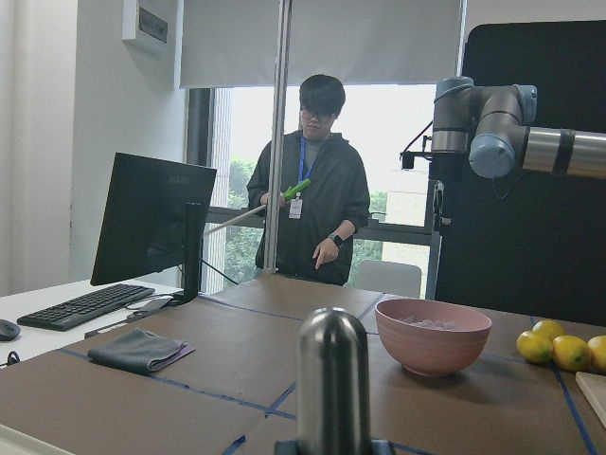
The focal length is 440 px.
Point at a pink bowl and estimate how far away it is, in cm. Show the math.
Pixel: (430, 351)
Endpoints: (378, 328), (482, 347)
Apparent size = sqrt((482 - 378)^2 + (347 - 328)^2) = 106 px
True size: about 16.7 cm
Depth = focal length * true size / apparent size = 440 * 16.7 / 106 = 69.3 cm
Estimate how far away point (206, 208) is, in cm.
147.3
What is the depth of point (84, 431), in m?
0.509
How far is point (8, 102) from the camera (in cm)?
230.1
